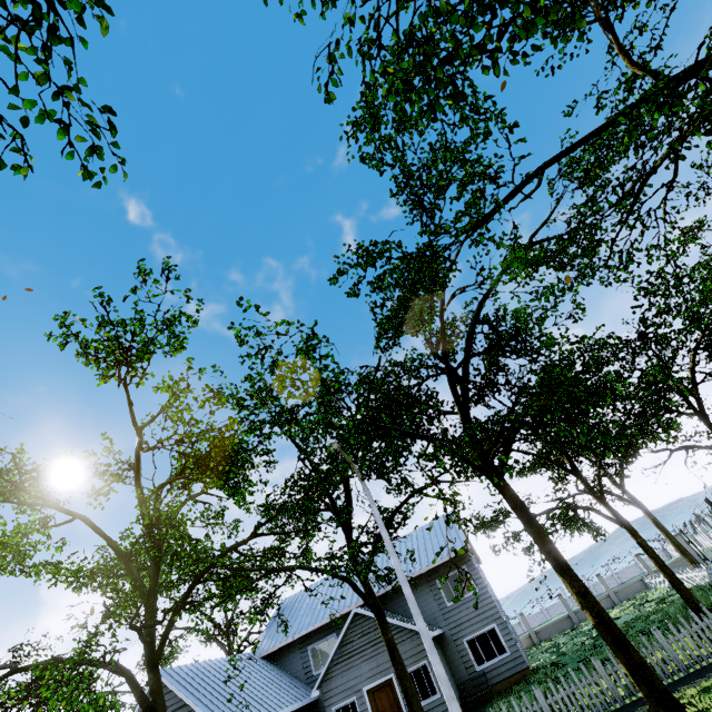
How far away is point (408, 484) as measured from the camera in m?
16.5

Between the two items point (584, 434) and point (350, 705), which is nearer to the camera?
point (584, 434)

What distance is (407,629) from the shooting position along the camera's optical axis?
18.4m

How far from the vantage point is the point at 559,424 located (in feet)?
30.5

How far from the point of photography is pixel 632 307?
7.59m

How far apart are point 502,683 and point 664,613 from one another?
864 centimetres

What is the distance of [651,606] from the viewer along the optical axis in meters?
20.0

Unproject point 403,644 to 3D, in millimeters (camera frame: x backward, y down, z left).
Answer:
(-18094, 14673, -2403)

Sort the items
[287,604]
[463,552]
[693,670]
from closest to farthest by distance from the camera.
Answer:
1. [463,552]
2. [693,670]
3. [287,604]

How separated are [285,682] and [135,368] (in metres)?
20.5

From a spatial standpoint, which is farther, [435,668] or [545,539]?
[545,539]

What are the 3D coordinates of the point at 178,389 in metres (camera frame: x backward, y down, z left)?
(-10.91, 1.04, 5.44)

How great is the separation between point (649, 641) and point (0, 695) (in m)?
21.4

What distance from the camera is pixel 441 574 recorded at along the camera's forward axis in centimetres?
2166

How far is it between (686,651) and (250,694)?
1841 cm

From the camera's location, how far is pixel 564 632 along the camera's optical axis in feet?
86.9

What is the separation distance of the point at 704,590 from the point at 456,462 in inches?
539

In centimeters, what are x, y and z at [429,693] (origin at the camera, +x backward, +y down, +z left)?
(-1678, 1592, -349)

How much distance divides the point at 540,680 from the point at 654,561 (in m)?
8.00

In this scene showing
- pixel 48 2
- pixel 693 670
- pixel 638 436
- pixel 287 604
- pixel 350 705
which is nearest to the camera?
pixel 48 2

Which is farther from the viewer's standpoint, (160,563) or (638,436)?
(160,563)

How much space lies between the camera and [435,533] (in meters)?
25.5

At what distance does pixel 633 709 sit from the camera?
9609mm
